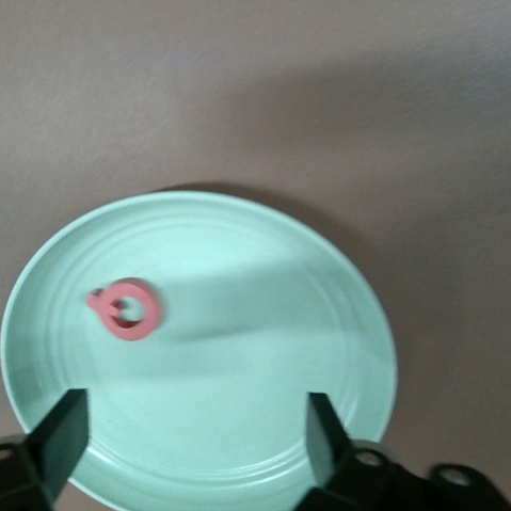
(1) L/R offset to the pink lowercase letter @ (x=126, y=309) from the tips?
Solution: 4.2 centimetres to the left.
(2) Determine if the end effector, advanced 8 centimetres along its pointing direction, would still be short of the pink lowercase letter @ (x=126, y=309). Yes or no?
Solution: No.
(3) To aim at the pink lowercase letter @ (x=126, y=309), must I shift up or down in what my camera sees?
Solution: Up.
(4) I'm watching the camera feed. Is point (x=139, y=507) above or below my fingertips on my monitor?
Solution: Below.
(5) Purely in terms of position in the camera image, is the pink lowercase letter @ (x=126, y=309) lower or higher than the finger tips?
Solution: Higher.
